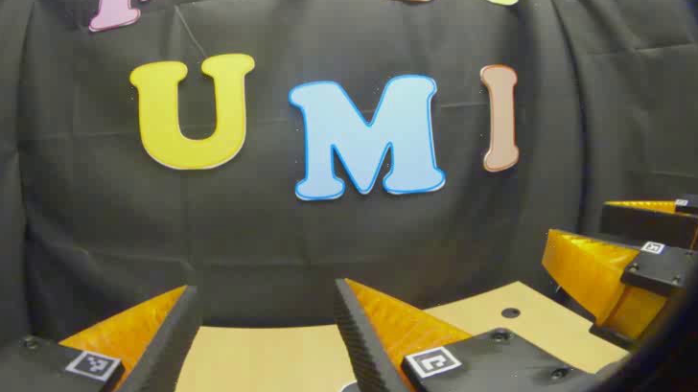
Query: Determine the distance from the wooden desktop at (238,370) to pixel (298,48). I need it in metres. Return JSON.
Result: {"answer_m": 0.793}
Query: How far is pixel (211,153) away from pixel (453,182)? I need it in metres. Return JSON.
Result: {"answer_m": 0.563}
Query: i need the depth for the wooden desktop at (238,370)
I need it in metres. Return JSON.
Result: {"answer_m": 0.518}
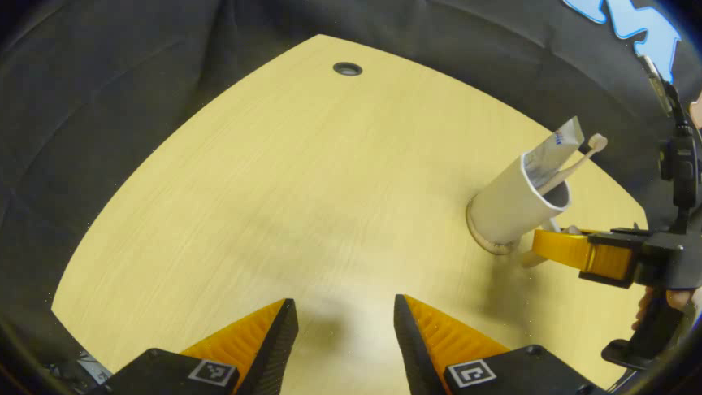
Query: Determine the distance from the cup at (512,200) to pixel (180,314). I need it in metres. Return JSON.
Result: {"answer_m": 0.377}
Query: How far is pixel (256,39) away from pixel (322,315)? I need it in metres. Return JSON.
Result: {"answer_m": 0.790}
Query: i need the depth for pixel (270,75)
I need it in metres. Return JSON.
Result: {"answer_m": 0.432}
